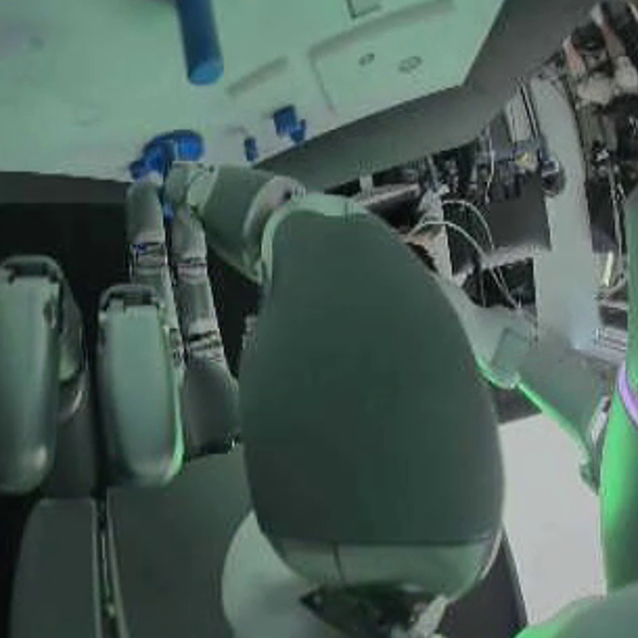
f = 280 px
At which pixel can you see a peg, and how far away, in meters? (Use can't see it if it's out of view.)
[197, 30], 0.08 m
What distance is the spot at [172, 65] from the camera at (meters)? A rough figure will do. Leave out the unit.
0.13
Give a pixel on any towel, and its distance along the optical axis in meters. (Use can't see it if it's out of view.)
can't see it
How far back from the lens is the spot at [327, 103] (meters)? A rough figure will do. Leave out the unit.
0.24
